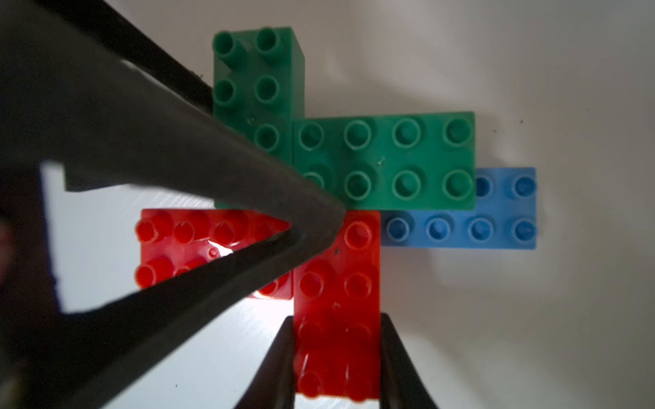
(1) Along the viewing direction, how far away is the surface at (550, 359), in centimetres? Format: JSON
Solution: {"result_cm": 11.2}
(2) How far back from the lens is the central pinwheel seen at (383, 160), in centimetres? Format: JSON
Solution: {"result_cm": 7.5}
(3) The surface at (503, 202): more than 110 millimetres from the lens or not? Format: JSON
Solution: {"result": false}
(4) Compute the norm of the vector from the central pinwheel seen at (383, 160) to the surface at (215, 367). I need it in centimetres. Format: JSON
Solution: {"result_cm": 14.1}
